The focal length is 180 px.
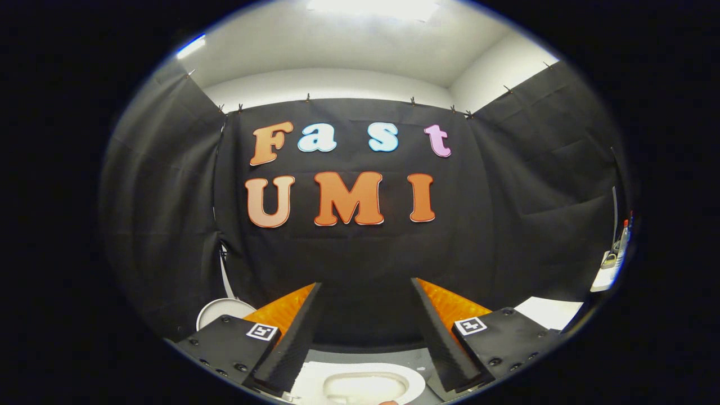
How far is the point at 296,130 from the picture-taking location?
3.626ft

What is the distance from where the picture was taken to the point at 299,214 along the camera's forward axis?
1.048m

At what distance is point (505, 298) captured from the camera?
0.967 meters

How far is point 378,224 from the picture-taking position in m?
1.092

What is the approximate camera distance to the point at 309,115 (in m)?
1.137

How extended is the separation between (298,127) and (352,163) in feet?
1.671

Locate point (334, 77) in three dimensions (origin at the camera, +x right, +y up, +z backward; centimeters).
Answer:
(-42.8, 205.0, -183.3)

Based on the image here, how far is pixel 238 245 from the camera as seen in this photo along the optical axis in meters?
1.009

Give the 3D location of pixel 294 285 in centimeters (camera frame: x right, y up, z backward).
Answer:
(-46.5, -56.3, -104.1)

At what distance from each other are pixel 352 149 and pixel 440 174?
628mm

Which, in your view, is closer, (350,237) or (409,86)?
(350,237)

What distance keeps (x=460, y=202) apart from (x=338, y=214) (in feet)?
2.759

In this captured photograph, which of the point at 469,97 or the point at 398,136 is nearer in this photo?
the point at 398,136

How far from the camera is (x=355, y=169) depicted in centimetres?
110.0

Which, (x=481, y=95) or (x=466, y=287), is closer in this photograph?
(x=466, y=287)

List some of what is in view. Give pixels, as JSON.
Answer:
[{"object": "small shelf", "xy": [604, 278]}, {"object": "toilet", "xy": [360, 385]}]

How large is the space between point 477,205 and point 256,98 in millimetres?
2472

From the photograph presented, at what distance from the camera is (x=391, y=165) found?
3.724 feet
